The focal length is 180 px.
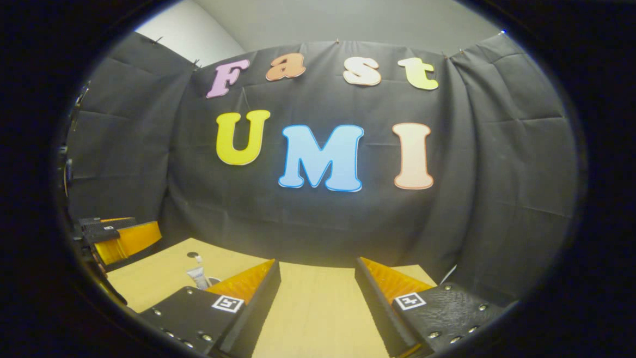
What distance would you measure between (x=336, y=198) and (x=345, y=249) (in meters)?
0.25

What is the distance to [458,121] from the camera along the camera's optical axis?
577 millimetres

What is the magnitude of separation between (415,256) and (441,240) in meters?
0.14

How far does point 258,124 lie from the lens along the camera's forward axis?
0.75m

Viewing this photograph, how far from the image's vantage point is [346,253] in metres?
0.67

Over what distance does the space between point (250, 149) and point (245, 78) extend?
506mm

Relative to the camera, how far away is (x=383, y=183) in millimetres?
650

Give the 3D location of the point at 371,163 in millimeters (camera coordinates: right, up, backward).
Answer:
(208, 70, -662)

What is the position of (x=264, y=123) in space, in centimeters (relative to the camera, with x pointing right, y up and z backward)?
(-24.7, 29.0, -75.2)

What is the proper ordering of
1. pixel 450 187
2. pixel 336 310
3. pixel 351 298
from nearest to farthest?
pixel 336 310, pixel 351 298, pixel 450 187

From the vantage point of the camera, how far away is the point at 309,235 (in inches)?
27.53

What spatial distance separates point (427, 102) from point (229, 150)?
983 mm

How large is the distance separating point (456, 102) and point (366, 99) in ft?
1.57

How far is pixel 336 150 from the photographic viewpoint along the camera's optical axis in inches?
27.24

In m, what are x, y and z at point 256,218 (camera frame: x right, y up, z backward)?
(-0.278, -0.204, -0.741)

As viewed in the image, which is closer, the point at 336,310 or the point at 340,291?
the point at 336,310

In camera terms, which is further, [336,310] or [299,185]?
[299,185]

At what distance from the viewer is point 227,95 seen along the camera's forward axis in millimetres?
791

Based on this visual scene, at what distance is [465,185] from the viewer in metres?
0.57

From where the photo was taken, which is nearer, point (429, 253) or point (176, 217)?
point (429, 253)

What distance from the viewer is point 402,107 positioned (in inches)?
25.52

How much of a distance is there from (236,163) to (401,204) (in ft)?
2.48

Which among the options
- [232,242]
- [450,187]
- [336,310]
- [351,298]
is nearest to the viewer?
[336,310]
